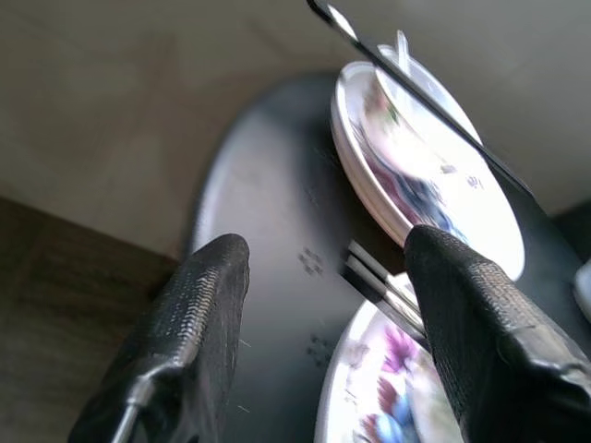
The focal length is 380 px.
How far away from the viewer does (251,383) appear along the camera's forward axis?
6.62 inches

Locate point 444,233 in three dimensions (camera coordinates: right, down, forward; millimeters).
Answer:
(37, 4, 92)

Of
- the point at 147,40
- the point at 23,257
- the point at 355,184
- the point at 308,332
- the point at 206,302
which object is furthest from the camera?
the point at 23,257

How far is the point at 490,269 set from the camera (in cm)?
7.0

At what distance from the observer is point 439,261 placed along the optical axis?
8.1 centimetres

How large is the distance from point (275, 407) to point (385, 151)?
0.671 ft

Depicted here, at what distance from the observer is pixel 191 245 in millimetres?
197

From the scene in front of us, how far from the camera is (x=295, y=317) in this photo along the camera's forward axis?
20.4cm

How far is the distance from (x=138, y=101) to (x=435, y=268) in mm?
554

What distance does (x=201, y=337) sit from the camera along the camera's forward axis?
0.060 m

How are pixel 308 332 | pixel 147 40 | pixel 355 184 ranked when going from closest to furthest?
1. pixel 308 332
2. pixel 355 184
3. pixel 147 40

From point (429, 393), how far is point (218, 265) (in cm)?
14.6

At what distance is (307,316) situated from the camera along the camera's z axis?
0.688 feet

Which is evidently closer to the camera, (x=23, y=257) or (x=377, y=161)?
(x=377, y=161)

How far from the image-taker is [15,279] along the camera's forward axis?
0.830 meters

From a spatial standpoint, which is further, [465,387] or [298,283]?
[298,283]

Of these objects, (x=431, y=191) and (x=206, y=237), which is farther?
(x=431, y=191)

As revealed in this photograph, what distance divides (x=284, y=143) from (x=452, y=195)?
154mm

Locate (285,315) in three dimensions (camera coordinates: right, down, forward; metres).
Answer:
(-0.005, 0.053, 0.202)

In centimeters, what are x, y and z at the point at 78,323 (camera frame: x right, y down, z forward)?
(-49.3, 24.1, 84.3)

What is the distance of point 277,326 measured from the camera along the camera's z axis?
19.5 cm

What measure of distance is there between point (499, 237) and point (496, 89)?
0.299 metres

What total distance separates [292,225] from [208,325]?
0.599 ft
